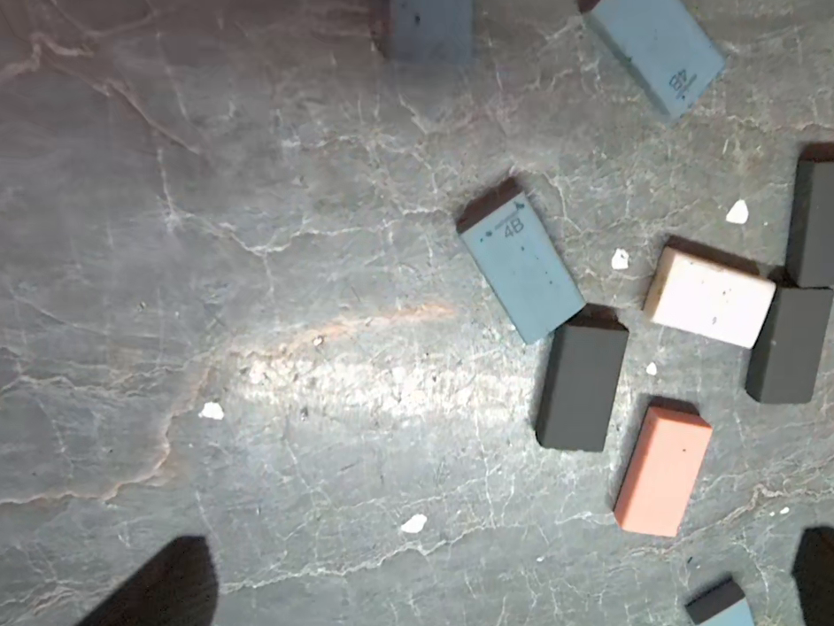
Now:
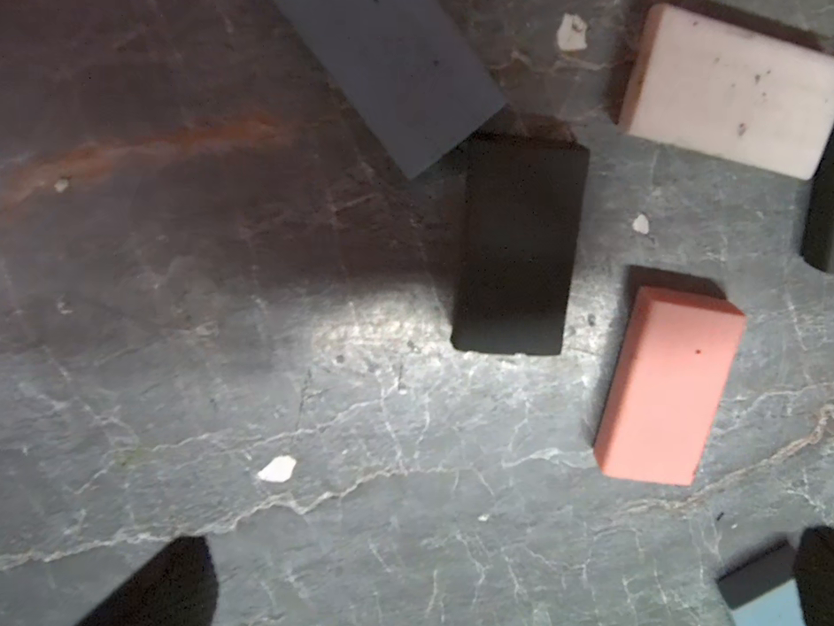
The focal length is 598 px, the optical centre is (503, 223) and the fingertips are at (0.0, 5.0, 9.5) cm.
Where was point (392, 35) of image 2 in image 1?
[529, 268]
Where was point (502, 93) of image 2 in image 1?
[584, 299]
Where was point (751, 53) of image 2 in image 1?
[721, 279]
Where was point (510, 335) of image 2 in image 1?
[575, 438]
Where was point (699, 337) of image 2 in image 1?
[685, 440]
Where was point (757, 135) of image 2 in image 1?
[722, 323]
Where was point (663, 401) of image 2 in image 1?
[661, 480]
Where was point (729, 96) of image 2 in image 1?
[708, 302]
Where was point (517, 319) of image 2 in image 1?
[580, 428]
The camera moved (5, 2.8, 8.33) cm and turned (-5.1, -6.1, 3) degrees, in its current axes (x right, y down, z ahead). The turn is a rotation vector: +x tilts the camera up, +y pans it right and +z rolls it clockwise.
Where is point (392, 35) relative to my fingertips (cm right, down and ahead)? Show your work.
In image 1: (529, 268)
Lens distortion: small
Without the rotation = (529, 268) rotated by (5.1, 6.1, -3) degrees = (594, 212)
Shift in x = 594 − 392 = 202 px
Pixels from centre = 594 − 503 = 91 px
Depth = (focal length × move right − pixels from centre × move ahead) / shift = (598 × 5 − 91 × 8.33) / 202 = (2990 − 758.03) / 202 = 2231.97 / 202 = 11.0 cm
Right of the camera ≈ -2.0 cm
Down from the camera ≈ -3.2 cm
From the fingertips = (right, down, depth) − fingertips = (-2.0, -3.2, 11.0) − (0.0, 5.0, 9.5) = (-2.0, -8.2, 1.5) cm
Between the fingers? no
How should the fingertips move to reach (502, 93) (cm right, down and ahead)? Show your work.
In image 1: (584, 299)
Lens distortion: small
Without the rotation = (584, 299) rotated by (5.1, 6.1, -3) degrees = (652, 240)
Shift in x = 652 − 502 = 150 px
Pixels from centre = 652 − 503 = 149 px
Depth = (focal length × move right − pixels from centre × move ahead) / shift = (598 × 5 − 149 × 8.33) / 150 = (2990 − 1241.17) / 150 = 1748.83 / 150 = 11.7 cm
Right of the camera = (x − centre x) × depth / focal length = (502 − 503) × 11.7 / 598 = 0.0 cm
Down from the camera = (y − centre y) × depth / focal length = (93 − 223) × 11.7 / 598 = -2.5 cm
From the fingertips = (right, down, depth) − fingertips = (0.0, -2.5, 11.7) − (0.0, 5.0, 9.5) = (0.0, -7.5, 2.2) cm
Between the fingers? no
